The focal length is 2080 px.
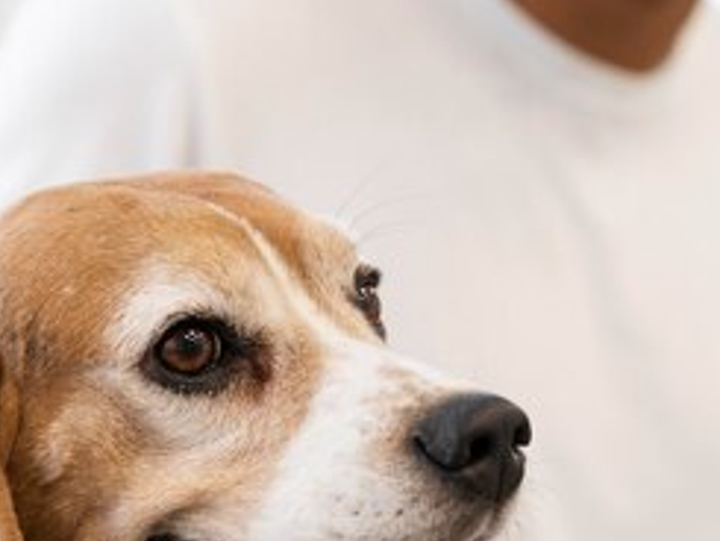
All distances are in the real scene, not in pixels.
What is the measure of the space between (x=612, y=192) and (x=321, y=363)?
364 millimetres

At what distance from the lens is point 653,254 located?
46.6 inches

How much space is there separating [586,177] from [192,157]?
0.79ft

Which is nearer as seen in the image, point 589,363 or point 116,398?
point 116,398

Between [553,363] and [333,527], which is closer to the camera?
[333,527]

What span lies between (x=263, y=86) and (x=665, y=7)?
406mm

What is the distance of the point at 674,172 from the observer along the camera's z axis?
129cm

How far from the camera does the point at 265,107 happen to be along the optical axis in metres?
1.03

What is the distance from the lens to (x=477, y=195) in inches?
42.4

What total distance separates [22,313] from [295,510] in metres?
0.14

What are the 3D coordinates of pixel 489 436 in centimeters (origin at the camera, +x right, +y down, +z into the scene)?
(5, 6, 78)

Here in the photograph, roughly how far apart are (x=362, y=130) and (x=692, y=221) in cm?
31

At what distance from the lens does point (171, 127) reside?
40.8 inches

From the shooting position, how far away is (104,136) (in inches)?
41.1

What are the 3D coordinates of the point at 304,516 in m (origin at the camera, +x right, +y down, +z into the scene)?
(-0.02, 0.09, 0.80)

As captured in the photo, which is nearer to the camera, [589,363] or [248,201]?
[248,201]

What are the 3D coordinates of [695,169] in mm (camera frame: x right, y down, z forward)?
(212, -64, 1305)

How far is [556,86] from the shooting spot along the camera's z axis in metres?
1.18

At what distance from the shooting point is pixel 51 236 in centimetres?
85

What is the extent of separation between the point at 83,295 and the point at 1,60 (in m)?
0.28

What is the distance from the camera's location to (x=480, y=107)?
1119mm
